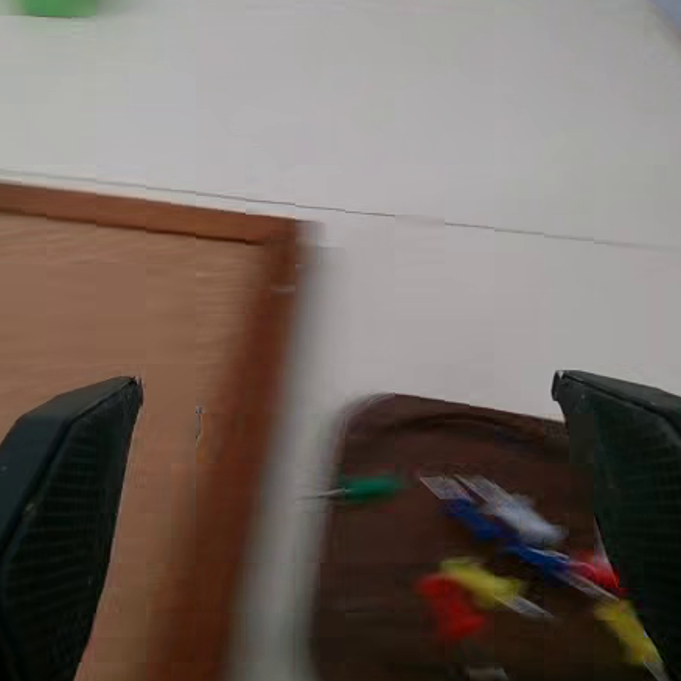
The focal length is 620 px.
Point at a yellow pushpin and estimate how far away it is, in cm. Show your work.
Pixel: (493, 591)
Endpoints: (442, 568), (552, 617)
Size in the image = sqrt((552 - 442)^2 + (617 - 568)^2) = 120 px
Actual size: about 2.6 cm
Depth = focal length * actual size / size in the image = 620 * 2.6 / 120 = 13.4 cm
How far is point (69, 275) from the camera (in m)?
0.20
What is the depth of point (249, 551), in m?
0.14
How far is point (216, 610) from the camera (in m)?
0.13
